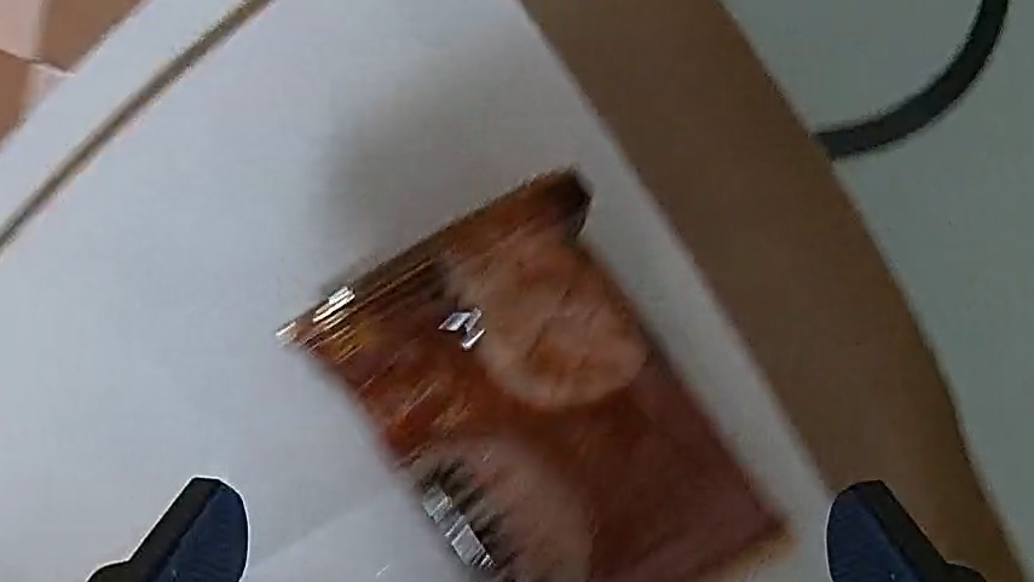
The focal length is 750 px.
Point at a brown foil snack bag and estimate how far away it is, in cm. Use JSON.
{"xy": [552, 425], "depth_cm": 13.0}
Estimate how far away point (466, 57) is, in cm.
14.3
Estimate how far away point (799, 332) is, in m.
0.137
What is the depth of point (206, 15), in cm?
15.0
